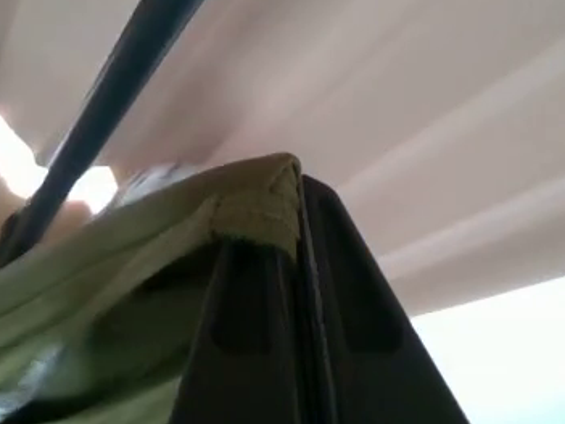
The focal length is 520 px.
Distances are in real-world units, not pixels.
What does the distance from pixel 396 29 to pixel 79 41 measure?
326 mm

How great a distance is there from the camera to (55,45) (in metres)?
0.546

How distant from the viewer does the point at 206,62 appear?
569 millimetres

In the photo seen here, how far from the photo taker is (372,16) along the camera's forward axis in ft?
1.663

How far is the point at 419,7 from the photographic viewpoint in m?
0.495

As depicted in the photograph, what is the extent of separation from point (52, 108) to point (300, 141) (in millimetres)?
315

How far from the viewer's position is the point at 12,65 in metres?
0.575

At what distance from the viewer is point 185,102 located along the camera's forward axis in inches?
24.55

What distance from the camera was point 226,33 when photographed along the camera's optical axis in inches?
20.94

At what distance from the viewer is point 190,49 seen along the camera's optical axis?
1.835ft

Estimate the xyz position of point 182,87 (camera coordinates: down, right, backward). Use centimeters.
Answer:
(-14.5, -11.7, -60.5)

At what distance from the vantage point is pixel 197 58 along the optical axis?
565 millimetres

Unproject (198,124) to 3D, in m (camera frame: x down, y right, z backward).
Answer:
(-0.109, -0.106, -0.656)

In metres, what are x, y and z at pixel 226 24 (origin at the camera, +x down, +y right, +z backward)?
(-0.188, -0.057, -0.524)
